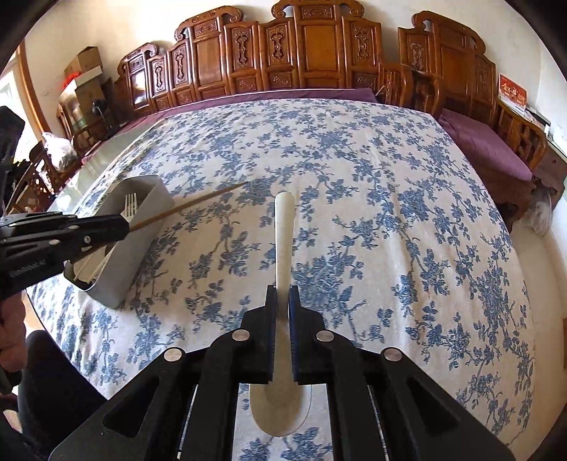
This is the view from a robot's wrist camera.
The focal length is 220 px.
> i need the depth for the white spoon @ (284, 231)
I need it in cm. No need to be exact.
14cm
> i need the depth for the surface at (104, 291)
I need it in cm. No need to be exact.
19cm
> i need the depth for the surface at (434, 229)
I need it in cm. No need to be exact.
24cm
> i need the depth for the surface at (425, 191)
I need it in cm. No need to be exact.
28cm
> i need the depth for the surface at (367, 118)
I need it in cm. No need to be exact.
45cm
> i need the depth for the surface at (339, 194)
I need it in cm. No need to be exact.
29cm
